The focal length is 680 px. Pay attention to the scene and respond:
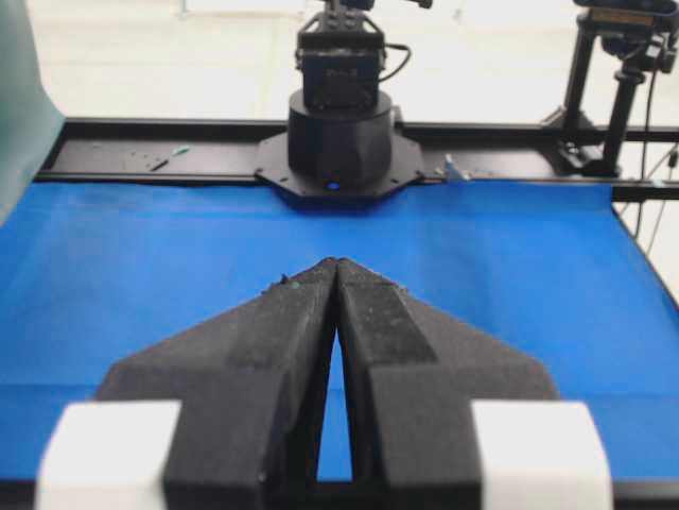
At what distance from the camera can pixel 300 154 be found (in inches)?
30.51

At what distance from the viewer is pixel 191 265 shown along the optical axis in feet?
2.21

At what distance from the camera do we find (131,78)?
2837 millimetres

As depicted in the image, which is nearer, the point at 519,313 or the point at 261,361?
the point at 261,361

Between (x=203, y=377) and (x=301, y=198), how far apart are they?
66.2 centimetres

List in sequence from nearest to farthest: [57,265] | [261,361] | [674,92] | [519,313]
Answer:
1. [261,361]
2. [519,313]
3. [57,265]
4. [674,92]

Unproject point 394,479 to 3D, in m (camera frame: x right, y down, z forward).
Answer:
(0.007, 0.025, 0.075)

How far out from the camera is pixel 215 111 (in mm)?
2549

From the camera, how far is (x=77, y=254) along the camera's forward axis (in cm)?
68.5

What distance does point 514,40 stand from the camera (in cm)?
323.9

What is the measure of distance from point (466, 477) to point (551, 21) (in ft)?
12.57

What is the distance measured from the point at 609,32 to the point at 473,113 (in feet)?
6.38

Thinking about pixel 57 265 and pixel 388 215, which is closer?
pixel 57 265

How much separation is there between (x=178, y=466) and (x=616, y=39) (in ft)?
2.06

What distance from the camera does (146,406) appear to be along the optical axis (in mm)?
77

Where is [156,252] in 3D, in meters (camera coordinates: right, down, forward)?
(-0.175, 0.002, 0.690)

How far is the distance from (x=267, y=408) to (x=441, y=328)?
0.116 feet

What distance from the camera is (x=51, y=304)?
617mm

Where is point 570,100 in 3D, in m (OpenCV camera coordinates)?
(0.325, -0.201, 0.905)

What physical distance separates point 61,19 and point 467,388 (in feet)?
13.05

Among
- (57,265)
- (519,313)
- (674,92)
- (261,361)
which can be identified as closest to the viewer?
(261,361)

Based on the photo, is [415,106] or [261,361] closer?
[261,361]

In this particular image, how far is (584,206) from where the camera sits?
2.508ft
